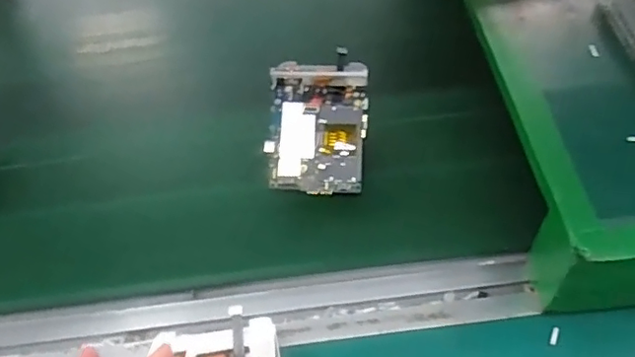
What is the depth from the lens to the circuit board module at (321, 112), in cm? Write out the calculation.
Opposite edges: (338, 47), (338, 194)
True span across the view ≈ 11.4 cm
Span in the image = 194 - 47 = 147 px
Focal length ≈ 580 px
Depth = focal length · true span / span in the image = 580 · 11.4 / 147 = 45.0 cm
